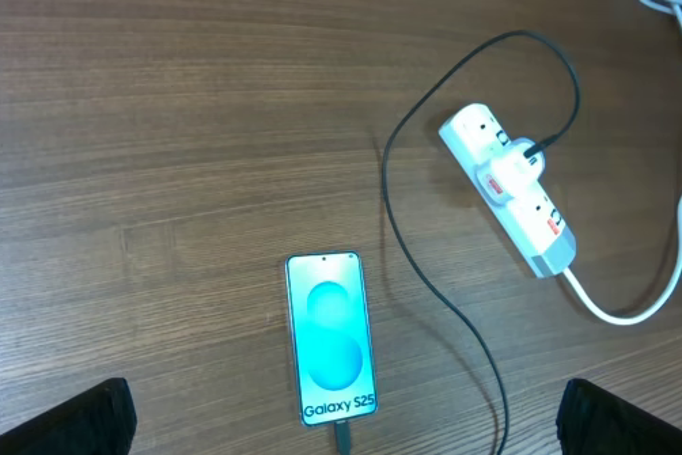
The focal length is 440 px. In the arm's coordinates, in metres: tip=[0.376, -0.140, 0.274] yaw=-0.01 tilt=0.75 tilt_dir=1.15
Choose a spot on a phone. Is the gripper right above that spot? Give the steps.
Phone: at (330, 337)
Going straight down, the gripper lands at: (224, 357)
Offset right in the image ≈ 0.089 m
Offset up in the image ≈ 0.018 m
Image right, in the arm's axes = (cos(yaw), sin(yaw)) = (cos(-0.01), sin(-0.01)) = (1.000, -0.010)
Image up, in the arm's axes = (-sin(yaw), cos(yaw)) = (0.010, 1.000)
Move = offset right · image right + offset up · image up = 0.089 · (1.000, -0.010) + 0.018 · (0.010, 1.000) = (0.089, 0.017) m
New position = tip + move = (0.376, -0.140) + (0.089, 0.017) = (0.465, -0.123) m
Length of the move = √(0.089² + 0.017²) = 0.091 m
Lined up (within 0.02 m)? 0.091 ≥ 0.02, so no
